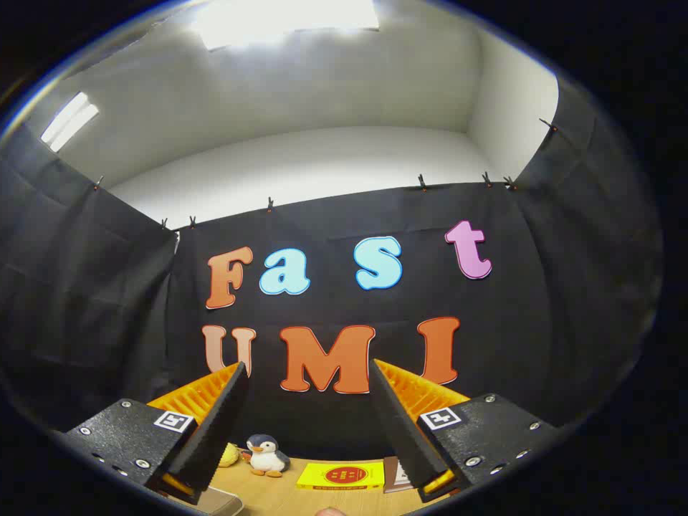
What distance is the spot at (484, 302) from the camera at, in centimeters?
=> Close to 78.5 cm.
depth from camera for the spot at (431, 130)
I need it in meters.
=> The depth is 1.956 m.
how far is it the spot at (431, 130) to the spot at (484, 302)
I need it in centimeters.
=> Somewhere around 208.1 cm.
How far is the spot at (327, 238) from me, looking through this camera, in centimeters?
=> 102.5 cm from the camera.
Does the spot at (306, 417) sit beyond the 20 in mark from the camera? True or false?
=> True
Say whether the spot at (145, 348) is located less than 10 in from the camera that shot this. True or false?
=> False
